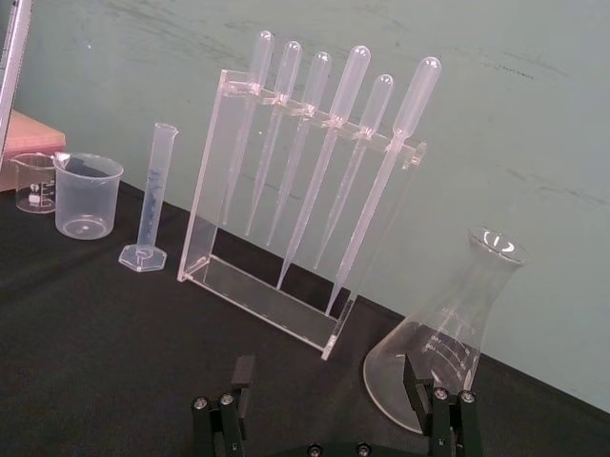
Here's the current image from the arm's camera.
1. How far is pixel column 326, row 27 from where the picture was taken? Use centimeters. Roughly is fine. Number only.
59
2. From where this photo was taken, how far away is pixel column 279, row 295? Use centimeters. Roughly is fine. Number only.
37
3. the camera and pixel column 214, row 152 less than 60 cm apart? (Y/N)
Y
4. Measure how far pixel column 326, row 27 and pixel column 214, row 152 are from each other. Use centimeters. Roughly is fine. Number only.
40
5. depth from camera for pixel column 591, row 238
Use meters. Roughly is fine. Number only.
0.54
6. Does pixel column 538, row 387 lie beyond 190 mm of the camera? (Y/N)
Y
